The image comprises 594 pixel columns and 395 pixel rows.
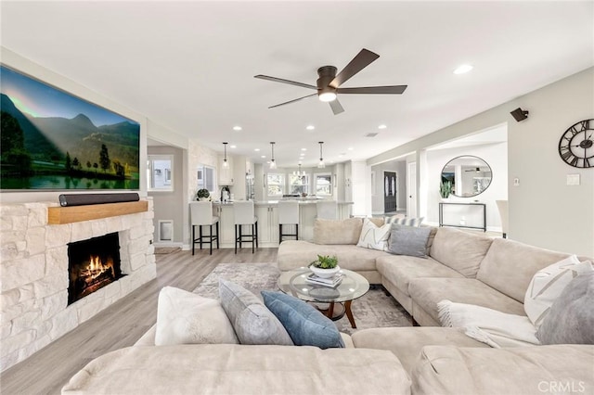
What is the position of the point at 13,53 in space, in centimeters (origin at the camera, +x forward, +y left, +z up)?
(208, 242, 123)

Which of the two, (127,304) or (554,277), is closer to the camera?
(554,277)

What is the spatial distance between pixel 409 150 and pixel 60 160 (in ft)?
22.4

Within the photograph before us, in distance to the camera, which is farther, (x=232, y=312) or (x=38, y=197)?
(x=38, y=197)

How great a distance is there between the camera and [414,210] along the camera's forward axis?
8.04 m

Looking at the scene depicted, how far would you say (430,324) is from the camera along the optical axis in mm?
1979

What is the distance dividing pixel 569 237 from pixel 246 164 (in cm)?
775

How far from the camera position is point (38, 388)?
5.44 ft

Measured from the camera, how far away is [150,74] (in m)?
2.48

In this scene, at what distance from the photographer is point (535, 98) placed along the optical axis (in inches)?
123

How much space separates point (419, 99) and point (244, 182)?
6.18m

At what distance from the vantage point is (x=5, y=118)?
1.97 m

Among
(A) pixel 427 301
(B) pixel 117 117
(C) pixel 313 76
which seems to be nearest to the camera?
(A) pixel 427 301

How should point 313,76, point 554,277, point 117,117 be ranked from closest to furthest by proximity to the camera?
point 554,277, point 313,76, point 117,117

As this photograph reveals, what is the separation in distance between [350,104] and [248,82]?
4.97ft

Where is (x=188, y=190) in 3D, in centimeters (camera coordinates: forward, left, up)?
(543, 242, 16)

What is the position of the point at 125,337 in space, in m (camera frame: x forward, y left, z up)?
(2.21, 1.56, -1.28)

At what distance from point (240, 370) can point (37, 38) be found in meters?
2.83

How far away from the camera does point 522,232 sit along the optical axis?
3.35 metres

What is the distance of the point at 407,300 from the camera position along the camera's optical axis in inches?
93.9

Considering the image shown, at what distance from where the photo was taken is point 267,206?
5695mm

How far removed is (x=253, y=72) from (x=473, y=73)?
232cm
